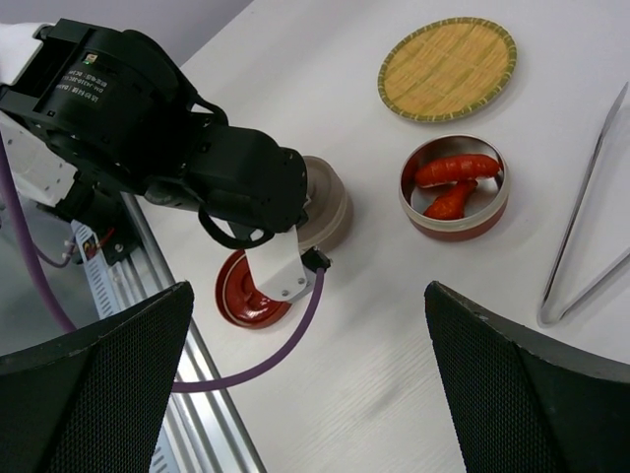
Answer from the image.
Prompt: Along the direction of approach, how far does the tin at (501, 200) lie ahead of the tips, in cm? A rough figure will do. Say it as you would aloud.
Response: Twenty centimetres.

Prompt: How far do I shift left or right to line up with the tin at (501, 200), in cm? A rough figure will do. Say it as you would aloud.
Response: Right by nineteen centimetres.

